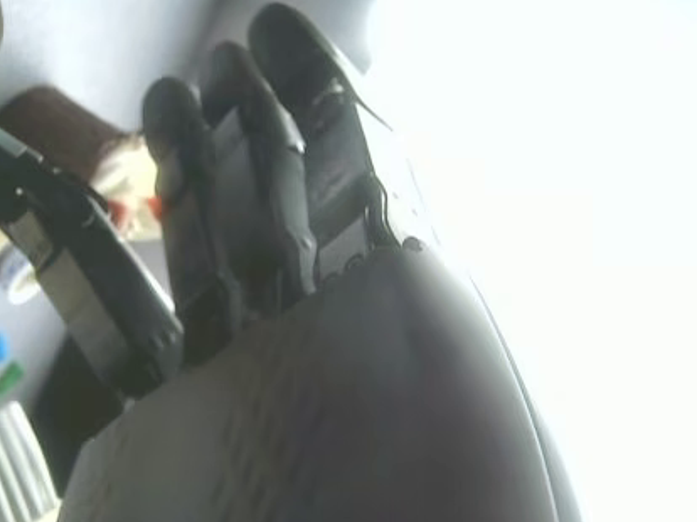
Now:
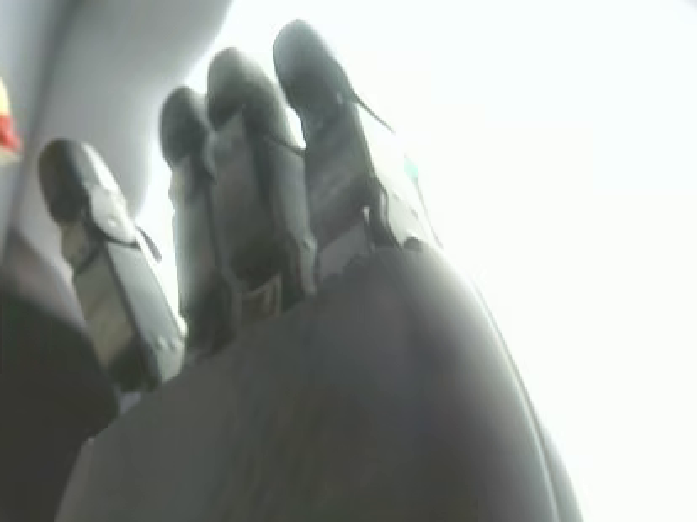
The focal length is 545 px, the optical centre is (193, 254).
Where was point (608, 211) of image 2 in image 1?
out of view
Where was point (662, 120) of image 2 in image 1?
out of view
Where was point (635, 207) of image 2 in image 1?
out of view
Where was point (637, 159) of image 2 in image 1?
out of view
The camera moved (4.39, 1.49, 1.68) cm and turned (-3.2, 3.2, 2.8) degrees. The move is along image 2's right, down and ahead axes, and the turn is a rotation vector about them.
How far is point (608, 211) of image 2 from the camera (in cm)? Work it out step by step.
Same point in image 1: out of view, so can't triangulate
Depth by eye ≈ 24.4 cm
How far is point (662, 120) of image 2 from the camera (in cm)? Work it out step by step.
Same point in image 1: out of view, so can't triangulate
Depth by eye ≈ 21.0 cm
